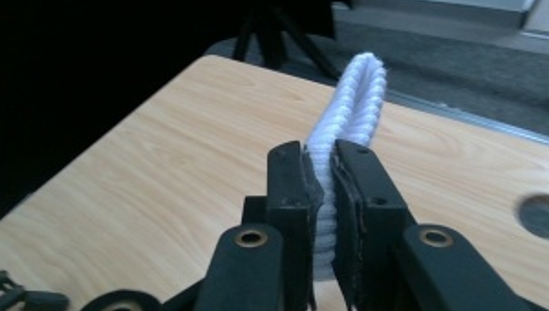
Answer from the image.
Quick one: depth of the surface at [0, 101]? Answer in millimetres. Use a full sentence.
The distance between the lens and the surface at [0, 101] is 1105 mm.
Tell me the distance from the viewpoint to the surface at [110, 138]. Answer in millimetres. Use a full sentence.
Relative to the camera, the surface at [110, 138] sits at a depth of 591 mm.
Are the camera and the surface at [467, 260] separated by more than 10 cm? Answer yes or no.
no
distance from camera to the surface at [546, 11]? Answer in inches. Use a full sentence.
The distance between the lens and the surface at [546, 11] is 69 in.
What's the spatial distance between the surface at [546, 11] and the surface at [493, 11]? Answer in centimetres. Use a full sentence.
The straight-line distance between the surface at [546, 11] and the surface at [493, 11] is 22 cm.
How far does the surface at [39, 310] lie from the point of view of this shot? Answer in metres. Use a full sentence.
The surface at [39, 310] sits 0.40 m from the camera.
